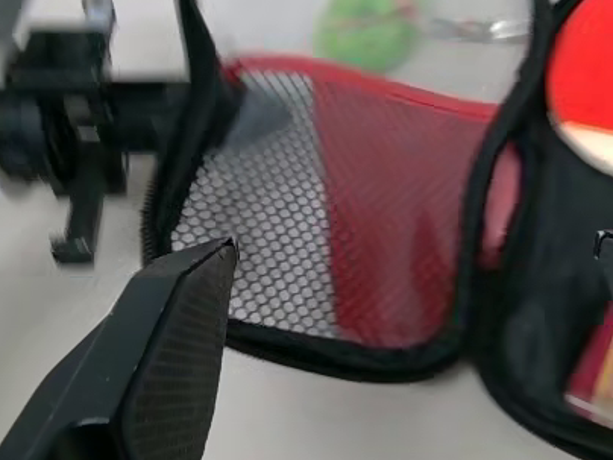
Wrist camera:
more distant: the spot at pixel <70, 302> or the spot at pixel <506, 439> - the spot at pixel <70, 302>
the green ball @ <369, 8> range from camera - 33.1 centimeters
the spot at pixel <531, 362> distance from viewpoint - 20.5 centimeters
the spot at pixel <392, 220> depth estimate - 25.0 centimeters
